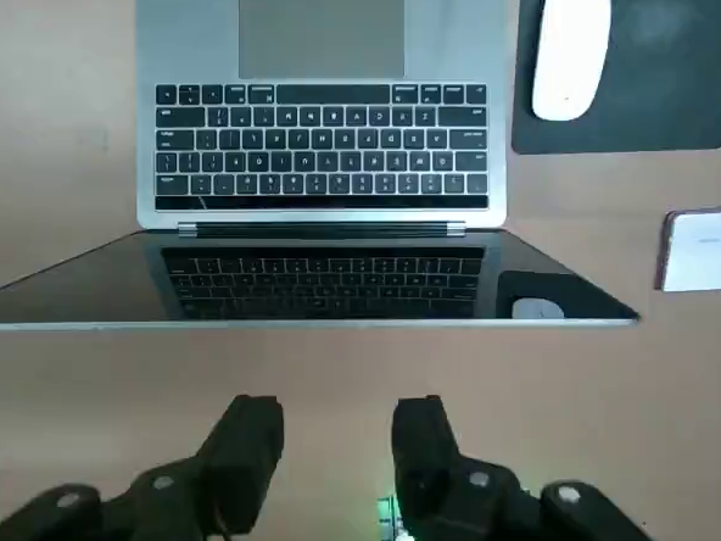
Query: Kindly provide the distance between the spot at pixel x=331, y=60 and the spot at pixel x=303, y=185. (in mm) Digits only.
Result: 105
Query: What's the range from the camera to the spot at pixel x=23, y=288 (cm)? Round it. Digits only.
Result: 24
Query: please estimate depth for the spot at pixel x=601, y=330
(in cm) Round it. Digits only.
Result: 52
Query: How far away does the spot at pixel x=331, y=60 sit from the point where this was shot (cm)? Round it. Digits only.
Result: 38
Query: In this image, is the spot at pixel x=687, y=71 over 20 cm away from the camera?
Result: Yes.
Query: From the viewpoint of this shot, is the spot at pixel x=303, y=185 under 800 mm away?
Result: Yes.
